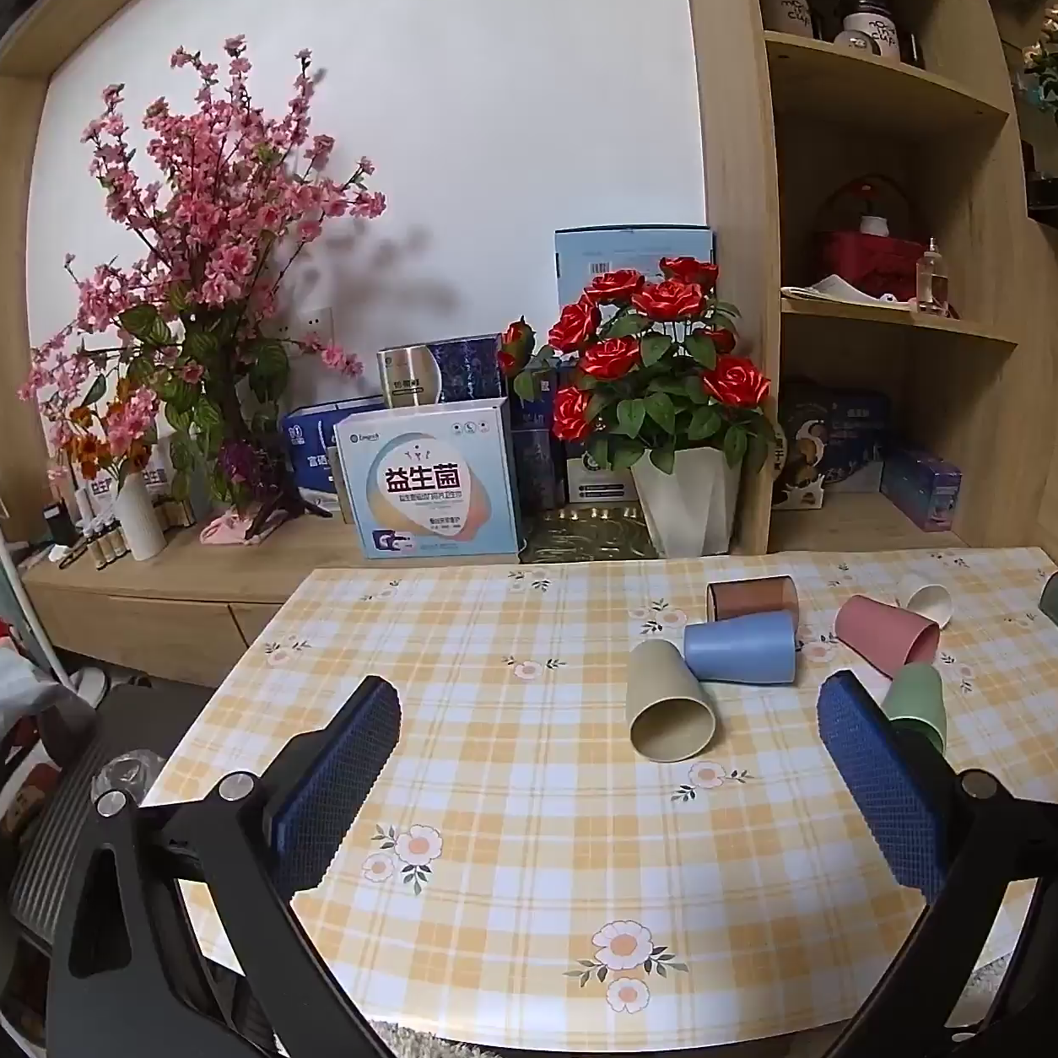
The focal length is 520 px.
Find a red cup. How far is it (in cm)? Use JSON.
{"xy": [887, 635], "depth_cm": 46.1}
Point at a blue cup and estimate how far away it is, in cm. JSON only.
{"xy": [752, 646], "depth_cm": 46.5}
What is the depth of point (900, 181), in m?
0.73
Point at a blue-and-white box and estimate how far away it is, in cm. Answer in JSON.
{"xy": [429, 479], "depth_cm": 76.9}
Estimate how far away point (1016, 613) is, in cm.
53.9
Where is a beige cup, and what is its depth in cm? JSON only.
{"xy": [672, 719], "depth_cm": 43.9}
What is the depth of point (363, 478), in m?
0.76
